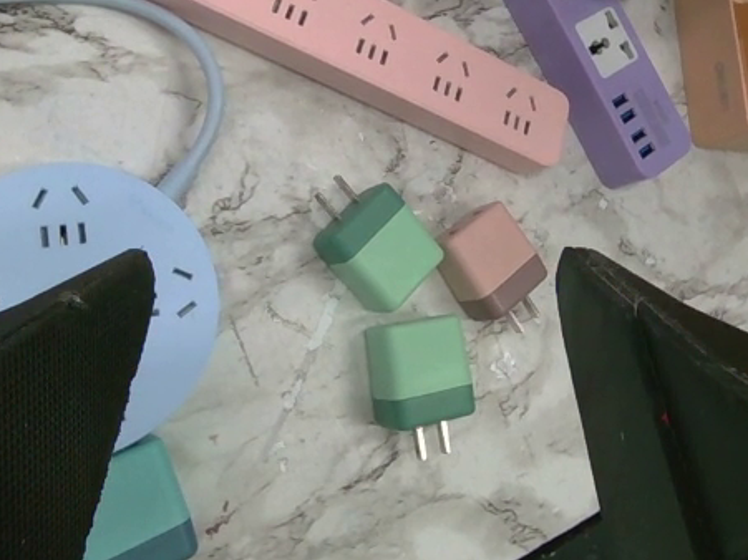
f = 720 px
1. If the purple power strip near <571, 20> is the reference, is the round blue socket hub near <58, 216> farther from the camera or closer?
Closer.
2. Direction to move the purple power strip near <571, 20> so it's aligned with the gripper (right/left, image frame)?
Left.
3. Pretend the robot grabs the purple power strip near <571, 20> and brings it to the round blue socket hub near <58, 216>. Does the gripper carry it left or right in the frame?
Left.
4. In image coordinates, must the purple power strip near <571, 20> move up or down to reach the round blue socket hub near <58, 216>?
Down.
